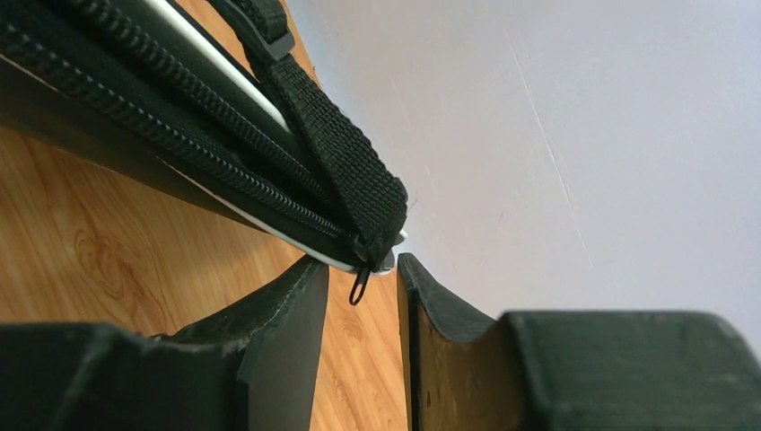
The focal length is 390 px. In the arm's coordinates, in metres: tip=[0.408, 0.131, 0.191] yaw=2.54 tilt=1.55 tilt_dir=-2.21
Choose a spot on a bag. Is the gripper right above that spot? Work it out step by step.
Bag: pixel (125, 89)
Going straight down, the gripper lands at: (118, 342)
Gap right in the picture ≈ -0.095 m
Gap up in the picture ≈ -0.010 m (measured in the arm's xy plane; from this camera angle, the point appears above the landing spot)
Picture right, in the arm's axes = (cos(yaw), sin(yaw)) = (cos(2.54), sin(2.54)) = (-0.824, 0.566)
Picture up, in the arm's axes = (-sin(yaw), cos(yaw)) = (-0.566, -0.824)
Move = gap right × picture right + gap up × picture up = -0.095 × (-0.824, 0.566) + (-0.010) × (-0.566, -0.824) = (0.084, -0.046) m
Goal = tip + move = (0.408, 0.131) + (0.084, -0.046) = (0.492, 0.085) m
Distance to move = √(0.084² + (-0.046)²) = 0.096 m
Lined up (within 0.02 m)? 0.096 ≥ 0.02, so no
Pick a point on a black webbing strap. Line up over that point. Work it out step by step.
Black webbing strap: pixel (368, 192)
Going straight down, the gripper lands at: (118, 342)
Gap right in the picture ≈ -0.030 m (measured in the arm's xy plane; from this camera angle, the point appears right of the landing spot)
Gap up in the picture ≈ 0.001 m
Picture right, in the arm's axes = (cos(yaw), sin(yaw)) = (cos(2.54), sin(2.54)) = (-0.824, 0.566)
Picture up, in the arm's axes = (-sin(yaw), cos(yaw)) = (-0.566, -0.824)
Move = gap right × picture right + gap up × picture up = -0.030 × (-0.824, 0.566) + 0.001 × (-0.566, -0.824) = (0.024, -0.018) m
Goal = tip + move = (0.408, 0.131) + (0.024, -0.018) = (0.432, 0.113) m
Distance to move = √(0.024² + (-0.018)²) = 0.030 m
Lined up before moving (within 0.02 m)? 0.030 ≥ 0.02, so no
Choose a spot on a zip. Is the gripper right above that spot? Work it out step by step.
Zip: pixel (24, 51)
Going straight down, the gripper lands at: (118, 342)
Gap right in the picture ≈ -0.109 m
Gap up in the picture ≈ -0.016 m (measured in the arm's xy plane; from this camera angle, the point appears above the landing spot)
Picture right, in the arm's axes = (cos(yaw), sin(yaw)) = (cos(2.54), sin(2.54)) = (-0.824, 0.566)
Picture up, in the arm's axes = (-sin(yaw), cos(yaw)) = (-0.566, -0.824)
Move = gap right × picture right + gap up × picture up = -0.109 × (-0.824, 0.566) + (-0.016) × (-0.566, -0.824) = (0.099, -0.049) m
Goal = tip + move = (0.408, 0.131) + (0.099, -0.049) = (0.507, 0.082) m
Distance to move = √(0.099² + (-0.049)²) = 0.110 m
Lined up (within 0.02 m)? 0.110 ≥ 0.02, so no
